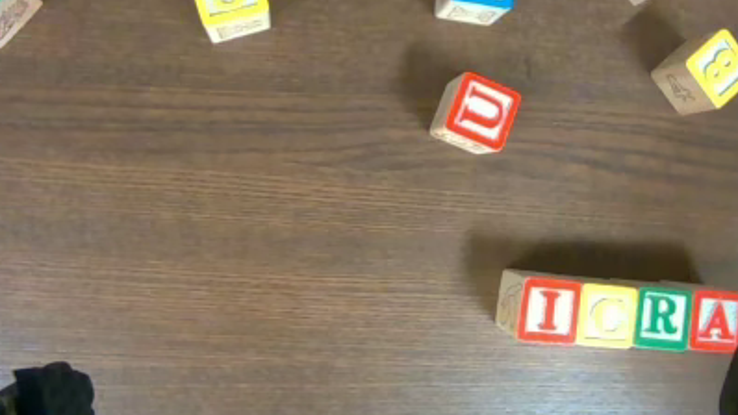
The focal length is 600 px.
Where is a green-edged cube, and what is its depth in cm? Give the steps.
Location: (666, 302)
Edges: (660, 348), (666, 287)
Apparent size = sqrt((666 - 660)**2 + (348 - 287)**2) = 61 px
Physical size ~ 3.0 cm
Distance from the camera = focal length * physical size / apparent size = 600 * 3.0 / 61 = 29.5 cm
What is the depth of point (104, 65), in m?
0.287
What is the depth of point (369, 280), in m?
0.306
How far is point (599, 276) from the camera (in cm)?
32.6
